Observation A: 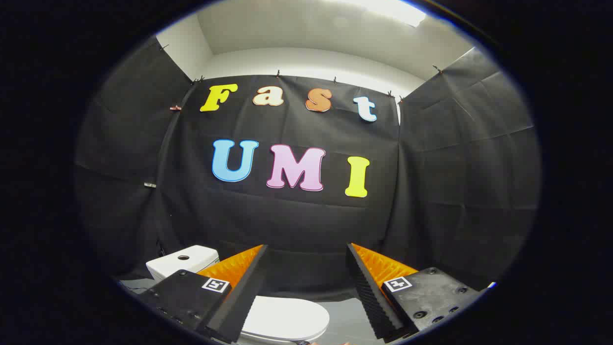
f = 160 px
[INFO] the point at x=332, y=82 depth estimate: 1.187 m.
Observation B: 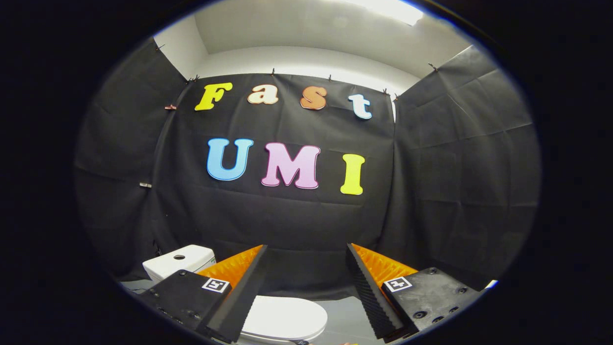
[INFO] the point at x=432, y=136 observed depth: 0.793 m.
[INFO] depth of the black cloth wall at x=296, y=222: 0.961 m.
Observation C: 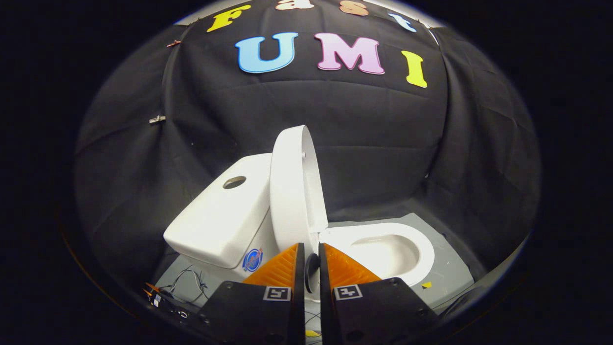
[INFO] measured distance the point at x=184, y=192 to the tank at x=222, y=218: 1.043 m.
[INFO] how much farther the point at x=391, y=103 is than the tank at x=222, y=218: 0.506 m.
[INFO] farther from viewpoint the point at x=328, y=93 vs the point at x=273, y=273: The point at x=328, y=93.
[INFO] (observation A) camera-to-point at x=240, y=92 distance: 1.079 m.
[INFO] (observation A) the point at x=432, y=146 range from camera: 0.812 m.
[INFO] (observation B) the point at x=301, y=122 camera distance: 1.079 m.
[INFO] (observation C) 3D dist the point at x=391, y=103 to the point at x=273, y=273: 0.958 m.
